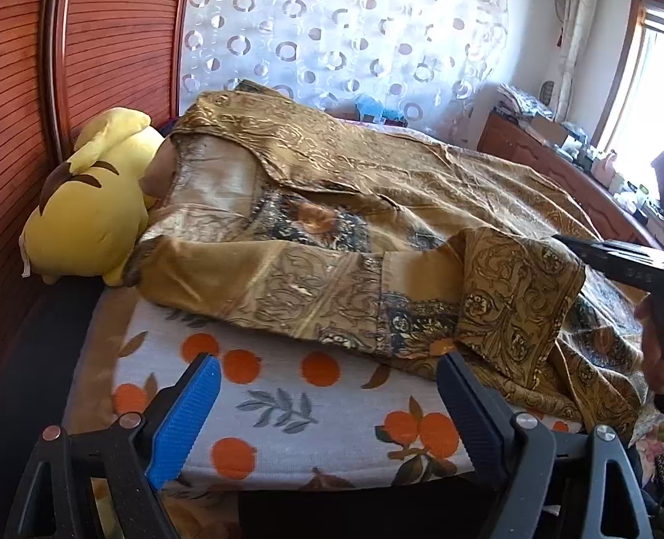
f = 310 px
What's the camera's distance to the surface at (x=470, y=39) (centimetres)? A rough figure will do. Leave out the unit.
151

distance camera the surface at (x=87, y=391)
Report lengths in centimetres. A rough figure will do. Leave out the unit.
30

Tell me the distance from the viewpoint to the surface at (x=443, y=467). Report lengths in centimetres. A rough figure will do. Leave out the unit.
12

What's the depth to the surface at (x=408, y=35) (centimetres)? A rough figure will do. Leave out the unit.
154

